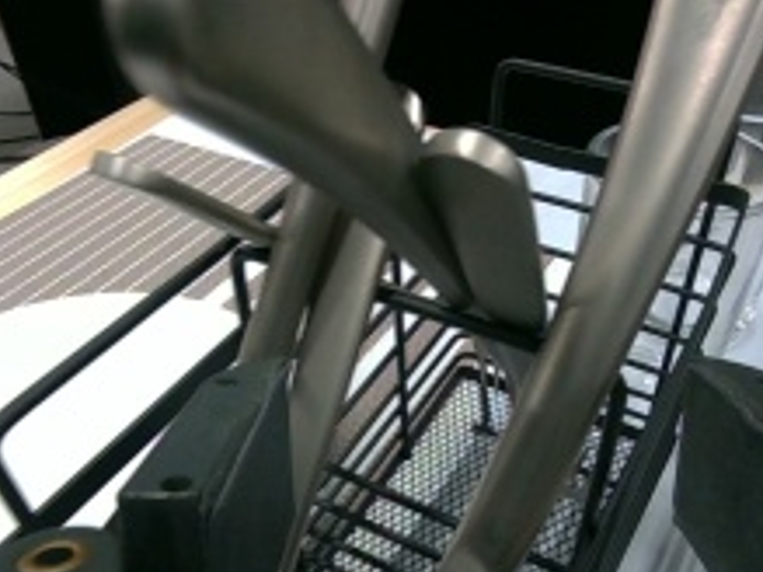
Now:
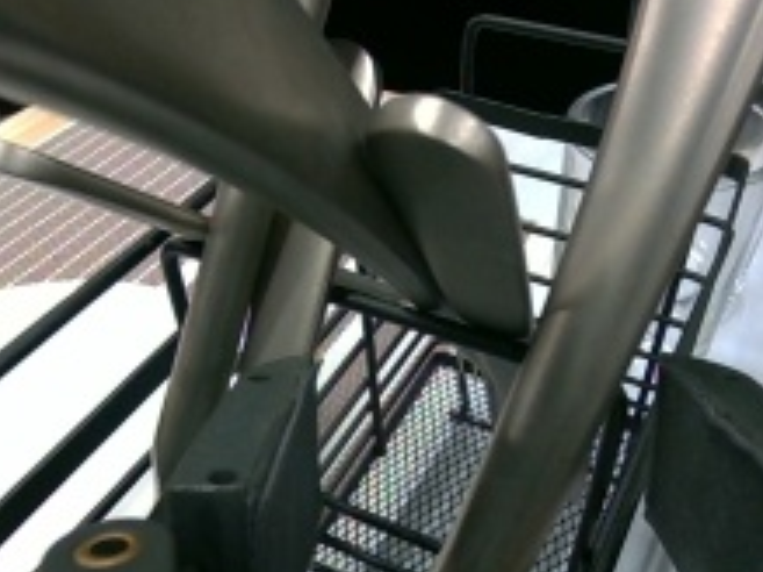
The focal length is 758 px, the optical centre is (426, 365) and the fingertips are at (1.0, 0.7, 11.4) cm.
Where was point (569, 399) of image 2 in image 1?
[576, 380]
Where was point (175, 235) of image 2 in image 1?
[245, 242]
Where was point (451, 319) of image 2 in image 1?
[478, 316]
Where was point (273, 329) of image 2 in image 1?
[328, 322]
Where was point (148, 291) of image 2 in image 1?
[193, 303]
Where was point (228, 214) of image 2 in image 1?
[295, 223]
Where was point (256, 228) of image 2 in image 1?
[317, 236]
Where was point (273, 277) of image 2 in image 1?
[328, 279]
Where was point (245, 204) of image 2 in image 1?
[310, 214]
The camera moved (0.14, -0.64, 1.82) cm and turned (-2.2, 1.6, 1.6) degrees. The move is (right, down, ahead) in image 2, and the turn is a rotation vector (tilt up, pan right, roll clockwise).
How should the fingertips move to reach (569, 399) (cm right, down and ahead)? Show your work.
Match in image 1: (576, 380)
Lens distortion: small
With the camera's turn undone = (576, 380) rotated by (2.2, -1.6, -1.6) degrees = (554, 347)
Disparity in y = 347 - 399 = -52 px
Pixels from centre = 347 - 365 = -18 px
Depth = (focal length × move down - pixels from centre × move ahead) / disparity = (758 × (-0.64) - (-18) × 1.82) / (-52) = (-485.12 - (-32.76)) / (-52) = -452.36 / (-52) = 8.7 cm
Right of the camera = (x - centre x) × depth / focal length = (569 - 426) × 8.7 / 758 = 1.6 cm
Down from the camera = (y - centre y) × depth / focal length = (399 - 365) × 8.7 / 758 = 0.4 cm
From the fingertips = (right, down, depth) - fingertips = (1.6, 0.4, 8.7) - (1.0, 0.7, 11.4) = (0.6, -0.3, -2.7) cm
Would the fingertips close on that exact spot? maybe
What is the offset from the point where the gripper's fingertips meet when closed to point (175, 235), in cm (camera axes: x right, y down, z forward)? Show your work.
Match in image 1: (245, 242)
Lens distortion: small
With the camera's turn undone = (245, 242) rotated by (2.2, -1.6, -1.6) degrees = (217, 216)
Disparity in x = 217 - 175 = 42 px
Pixels from centre = 217 - 426 = -209 px
Depth = (focal length × move right - pixels from centre × move ahead) / disparity = (758 × 0.14 - (-209) × 1.82) / 42 = (106.12 - (-380.38)) / 42 = 486.5 / 42 = 11.6 cm
Right of the camera = (x - centre x) × depth / focal length = (175 - 426) × 11.6 / 758 = -3.8 cm
Down from the camera = (y - centre y) × depth / focal length = (235 - 365) × 11.6 / 758 = -2.0 cm
From the fingertips = (right, down, depth) - fingertips = (-3.8, -2.0, 11.6) - (1.0, 0.7, 11.4) = (-4.8, -2.7, 0.2) cm
Would the fingertips close on that exact spot? no
